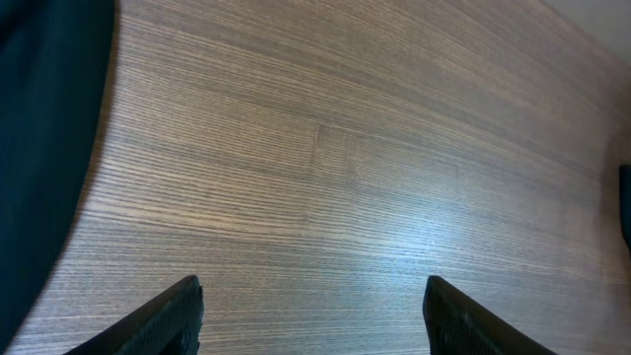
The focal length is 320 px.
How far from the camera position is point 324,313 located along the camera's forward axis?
0.825ft

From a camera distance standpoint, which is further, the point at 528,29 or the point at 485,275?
the point at 528,29

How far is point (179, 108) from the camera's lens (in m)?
0.219

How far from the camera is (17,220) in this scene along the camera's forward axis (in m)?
0.161

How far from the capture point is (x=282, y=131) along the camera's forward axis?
0.252 meters

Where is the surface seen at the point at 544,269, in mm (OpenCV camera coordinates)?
(283, 113, 392)

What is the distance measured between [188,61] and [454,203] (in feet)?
0.913

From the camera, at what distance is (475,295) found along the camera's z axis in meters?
0.331

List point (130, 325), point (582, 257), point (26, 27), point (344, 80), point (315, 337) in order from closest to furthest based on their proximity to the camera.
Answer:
point (130, 325), point (26, 27), point (315, 337), point (344, 80), point (582, 257)

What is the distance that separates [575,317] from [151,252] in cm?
50.6

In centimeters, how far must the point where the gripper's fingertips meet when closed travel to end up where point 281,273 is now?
15.1

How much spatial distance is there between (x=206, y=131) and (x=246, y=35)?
84mm

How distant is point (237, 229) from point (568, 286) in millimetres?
439

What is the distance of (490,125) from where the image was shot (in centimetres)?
37.3

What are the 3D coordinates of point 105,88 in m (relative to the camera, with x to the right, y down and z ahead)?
(-0.133, -0.057, 0.200)

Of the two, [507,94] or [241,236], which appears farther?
[507,94]

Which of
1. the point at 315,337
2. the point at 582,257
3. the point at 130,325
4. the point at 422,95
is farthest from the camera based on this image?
the point at 582,257

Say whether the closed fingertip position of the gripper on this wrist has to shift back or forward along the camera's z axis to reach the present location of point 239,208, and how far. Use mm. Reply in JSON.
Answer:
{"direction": "forward", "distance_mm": 135}

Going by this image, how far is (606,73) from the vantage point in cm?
53.1

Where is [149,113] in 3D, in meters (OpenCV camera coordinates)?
(-0.110, -0.043, 0.210)

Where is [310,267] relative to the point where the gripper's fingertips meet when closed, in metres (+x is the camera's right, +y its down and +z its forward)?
(-0.004, 0.036, 0.155)

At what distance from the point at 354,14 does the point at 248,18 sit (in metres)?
0.105

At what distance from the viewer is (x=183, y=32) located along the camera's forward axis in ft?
0.741

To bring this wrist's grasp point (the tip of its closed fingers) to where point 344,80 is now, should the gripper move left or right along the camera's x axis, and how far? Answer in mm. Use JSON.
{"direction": "right", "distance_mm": 26}

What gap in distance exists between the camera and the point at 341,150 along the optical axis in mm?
275

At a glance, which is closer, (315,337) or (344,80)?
(315,337)
